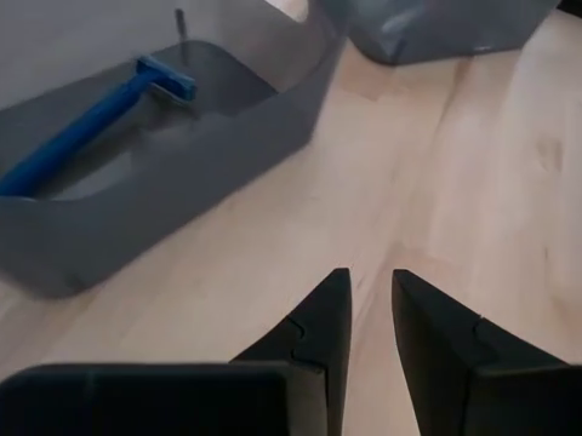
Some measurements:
| L/R of the dark bin at x=180, y=153 w.r.t. gripper | left |
| depth of the dark bin at x=180, y=153 (cm) | 15.1 |
